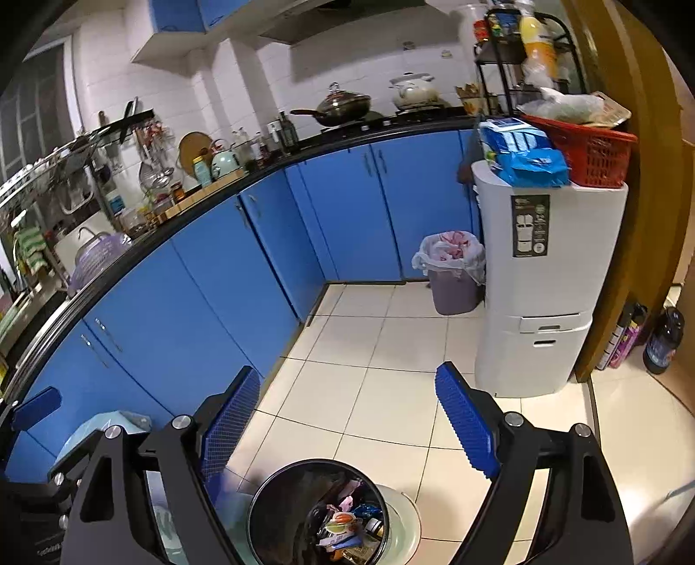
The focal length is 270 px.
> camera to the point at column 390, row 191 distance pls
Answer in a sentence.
It's 1.103 metres away.
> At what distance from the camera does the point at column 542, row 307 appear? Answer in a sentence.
The point at column 542, row 307 sits about 0.507 metres away.
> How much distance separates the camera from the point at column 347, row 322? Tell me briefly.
Depth: 1.306 metres.
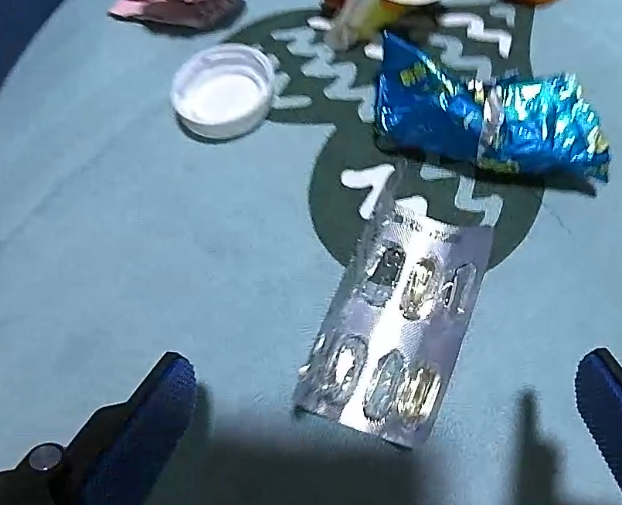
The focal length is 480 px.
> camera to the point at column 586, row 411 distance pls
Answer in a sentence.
It's 0.098 metres away.
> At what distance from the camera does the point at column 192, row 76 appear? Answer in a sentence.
The point at column 192, row 76 sits about 0.180 metres away.
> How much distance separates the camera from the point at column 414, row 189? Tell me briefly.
Depth: 0.163 metres.
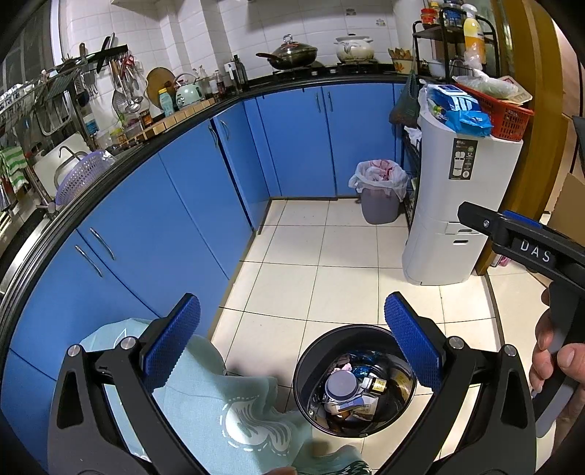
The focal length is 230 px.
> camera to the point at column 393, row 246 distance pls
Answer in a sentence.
It's 1.098 metres away.
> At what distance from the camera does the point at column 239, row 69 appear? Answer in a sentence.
The point at column 239, row 69 sits about 1.286 metres away.
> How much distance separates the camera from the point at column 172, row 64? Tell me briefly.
Depth: 1.078 metres.
